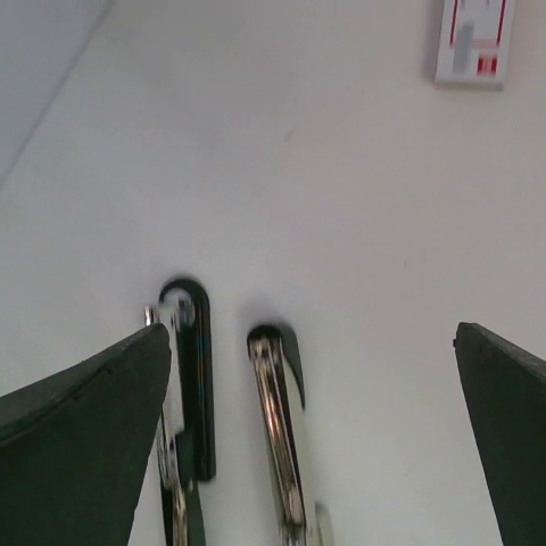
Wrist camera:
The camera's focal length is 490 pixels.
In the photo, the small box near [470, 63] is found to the right of the gripper.
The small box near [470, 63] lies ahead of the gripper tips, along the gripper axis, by 19 cm.
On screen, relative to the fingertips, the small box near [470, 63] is higher.
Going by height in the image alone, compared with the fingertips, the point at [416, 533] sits lower.
